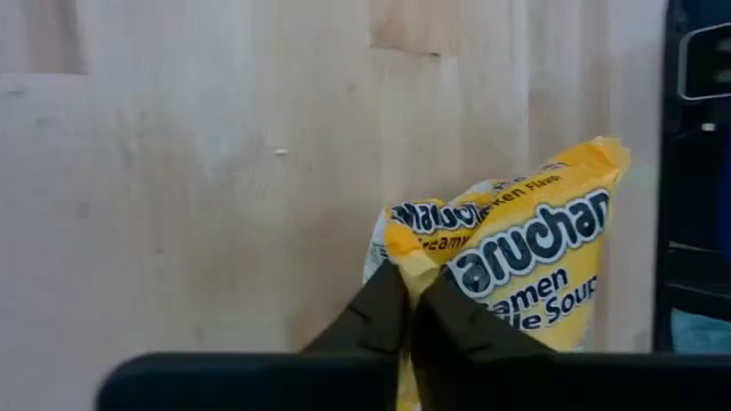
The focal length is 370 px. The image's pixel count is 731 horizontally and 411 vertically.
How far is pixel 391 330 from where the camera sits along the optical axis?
6.5 cm

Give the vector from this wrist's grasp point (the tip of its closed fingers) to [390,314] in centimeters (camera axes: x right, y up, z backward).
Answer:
(-0.6, -0.1, 3.9)

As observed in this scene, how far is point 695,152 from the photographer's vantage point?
25.4 cm

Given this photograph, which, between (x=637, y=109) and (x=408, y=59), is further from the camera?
(x=637, y=109)

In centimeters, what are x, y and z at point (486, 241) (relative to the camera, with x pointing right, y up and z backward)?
(3.4, -0.9, -10.7)

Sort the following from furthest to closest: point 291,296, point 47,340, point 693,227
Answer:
point 693,227, point 291,296, point 47,340

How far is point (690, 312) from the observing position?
0.868 feet

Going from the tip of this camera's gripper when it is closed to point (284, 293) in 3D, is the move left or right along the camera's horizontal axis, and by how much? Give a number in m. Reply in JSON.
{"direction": "left", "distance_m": 0.039}

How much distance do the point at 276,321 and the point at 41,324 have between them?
63mm

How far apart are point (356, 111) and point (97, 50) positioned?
78mm

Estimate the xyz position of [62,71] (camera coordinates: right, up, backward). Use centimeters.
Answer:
(-7.8, 3.5, -9.3)

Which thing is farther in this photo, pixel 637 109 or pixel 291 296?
pixel 637 109

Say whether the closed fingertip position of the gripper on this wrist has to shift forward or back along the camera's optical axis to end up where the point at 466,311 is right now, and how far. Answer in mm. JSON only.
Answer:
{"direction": "back", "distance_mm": 37}

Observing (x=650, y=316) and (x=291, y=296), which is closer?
(x=291, y=296)

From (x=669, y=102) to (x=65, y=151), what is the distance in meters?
0.324

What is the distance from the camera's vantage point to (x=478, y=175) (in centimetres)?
16.9

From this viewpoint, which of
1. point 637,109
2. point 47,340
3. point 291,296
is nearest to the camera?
point 47,340

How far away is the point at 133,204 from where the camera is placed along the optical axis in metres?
0.103

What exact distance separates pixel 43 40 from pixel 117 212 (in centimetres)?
4.5

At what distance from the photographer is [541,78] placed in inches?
7.29

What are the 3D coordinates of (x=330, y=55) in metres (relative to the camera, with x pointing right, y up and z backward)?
(-0.013, 0.054, -0.128)

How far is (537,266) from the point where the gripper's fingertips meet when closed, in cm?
4.1

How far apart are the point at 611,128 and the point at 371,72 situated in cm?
16.8

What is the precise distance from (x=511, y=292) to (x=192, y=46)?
0.117 metres

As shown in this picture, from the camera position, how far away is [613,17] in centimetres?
21.2

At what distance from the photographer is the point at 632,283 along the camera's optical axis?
0.830ft

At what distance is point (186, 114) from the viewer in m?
0.108
